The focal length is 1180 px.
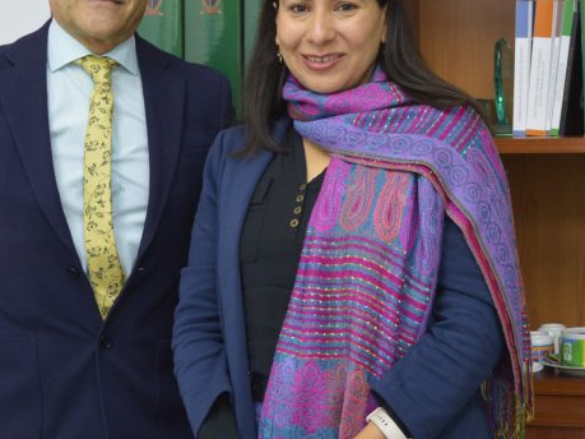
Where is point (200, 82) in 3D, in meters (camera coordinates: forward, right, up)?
(1.88, -0.15, 0.22)

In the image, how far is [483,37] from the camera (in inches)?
94.3

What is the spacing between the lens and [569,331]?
2.19m

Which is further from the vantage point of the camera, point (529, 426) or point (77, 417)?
point (529, 426)

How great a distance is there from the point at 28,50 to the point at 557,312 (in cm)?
119

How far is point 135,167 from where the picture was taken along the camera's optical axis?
178 cm

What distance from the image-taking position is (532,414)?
5.81 ft

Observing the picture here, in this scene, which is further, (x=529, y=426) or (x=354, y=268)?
(x=529, y=426)

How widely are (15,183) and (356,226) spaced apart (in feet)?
1.66

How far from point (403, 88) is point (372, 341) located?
0.38 m

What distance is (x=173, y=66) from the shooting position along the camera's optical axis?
1879mm

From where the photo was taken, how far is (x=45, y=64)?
1.79 m

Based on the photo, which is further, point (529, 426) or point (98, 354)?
point (529, 426)

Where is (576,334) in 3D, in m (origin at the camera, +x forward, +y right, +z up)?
(2.16, 0.52, -0.21)

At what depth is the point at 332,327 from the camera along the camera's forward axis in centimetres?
162

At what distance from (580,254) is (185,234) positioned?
92 centimetres

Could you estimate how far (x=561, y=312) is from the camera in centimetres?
237

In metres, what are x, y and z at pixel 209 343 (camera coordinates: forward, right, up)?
(1.69, -0.12, -0.18)

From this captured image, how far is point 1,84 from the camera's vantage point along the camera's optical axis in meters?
1.76

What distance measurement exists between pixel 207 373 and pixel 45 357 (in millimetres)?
253

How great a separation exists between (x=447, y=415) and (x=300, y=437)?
0.66ft
